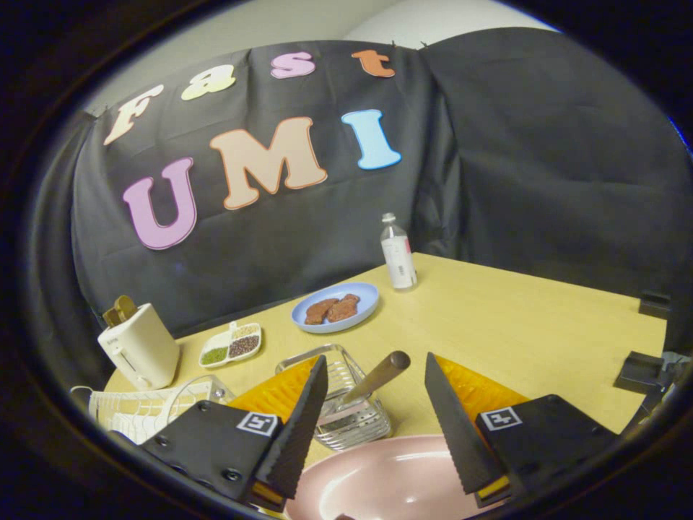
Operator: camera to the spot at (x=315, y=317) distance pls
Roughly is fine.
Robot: Depth: 20 inches.
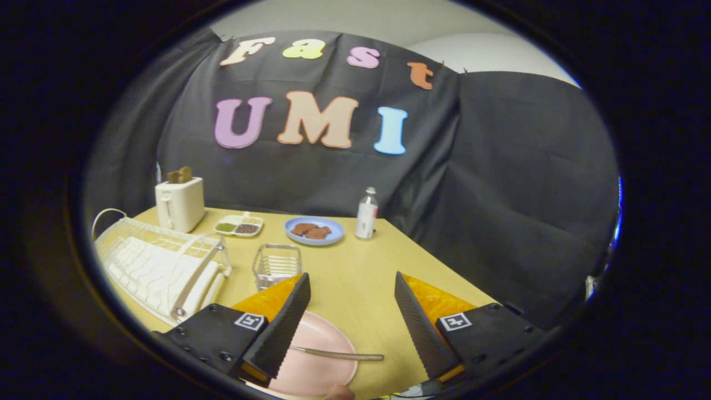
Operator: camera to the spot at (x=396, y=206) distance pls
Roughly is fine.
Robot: Depth: 42 inches.
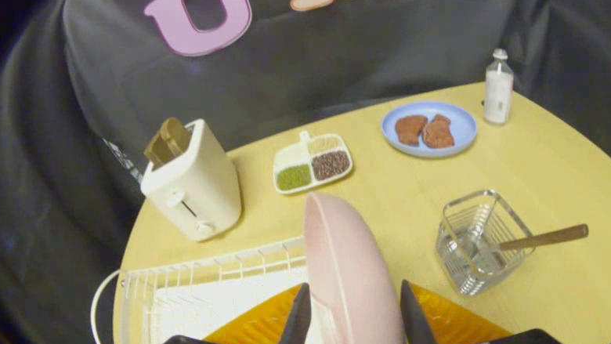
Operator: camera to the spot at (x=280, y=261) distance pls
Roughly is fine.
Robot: Depth: 14 inches.
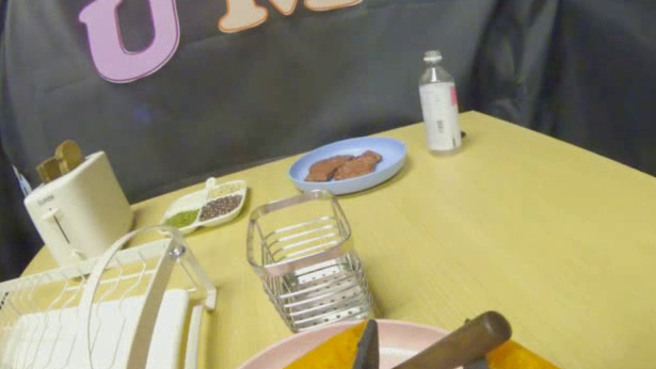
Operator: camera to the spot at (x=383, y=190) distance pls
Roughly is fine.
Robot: Depth: 21 inches.
